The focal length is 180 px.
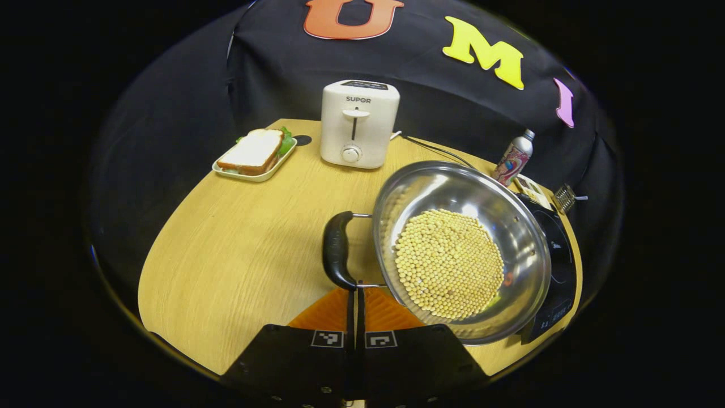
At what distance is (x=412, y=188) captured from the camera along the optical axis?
0.774 ft

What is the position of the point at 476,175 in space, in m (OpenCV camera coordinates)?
(0.177, -0.057, 0.236)

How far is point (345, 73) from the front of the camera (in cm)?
39.1

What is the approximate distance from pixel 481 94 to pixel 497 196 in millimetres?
463

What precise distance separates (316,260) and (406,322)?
0.13 metres

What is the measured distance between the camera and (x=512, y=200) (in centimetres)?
21.0

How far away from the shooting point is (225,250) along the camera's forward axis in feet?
0.56

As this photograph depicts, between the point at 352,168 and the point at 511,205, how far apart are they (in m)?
0.28

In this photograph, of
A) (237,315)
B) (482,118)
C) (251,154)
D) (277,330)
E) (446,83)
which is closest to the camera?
(277,330)

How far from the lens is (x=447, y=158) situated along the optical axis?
39.8cm

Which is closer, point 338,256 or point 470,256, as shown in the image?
point 338,256

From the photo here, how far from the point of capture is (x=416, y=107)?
464 mm

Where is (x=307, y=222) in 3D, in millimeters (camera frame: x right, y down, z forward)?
(-69, 21, 223)

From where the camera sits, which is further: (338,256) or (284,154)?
(284,154)

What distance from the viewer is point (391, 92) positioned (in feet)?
0.73

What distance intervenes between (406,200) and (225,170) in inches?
11.79

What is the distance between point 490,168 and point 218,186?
645 mm

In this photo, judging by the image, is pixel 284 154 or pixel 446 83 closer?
pixel 284 154

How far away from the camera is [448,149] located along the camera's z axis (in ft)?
1.44

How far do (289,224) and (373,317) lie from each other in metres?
0.17

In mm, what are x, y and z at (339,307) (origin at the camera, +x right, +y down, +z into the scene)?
(-15, 75, 103)

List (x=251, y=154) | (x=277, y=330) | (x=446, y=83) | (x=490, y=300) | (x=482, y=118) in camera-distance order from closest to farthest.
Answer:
(x=277, y=330), (x=490, y=300), (x=251, y=154), (x=446, y=83), (x=482, y=118)

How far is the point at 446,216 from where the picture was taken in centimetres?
25.1
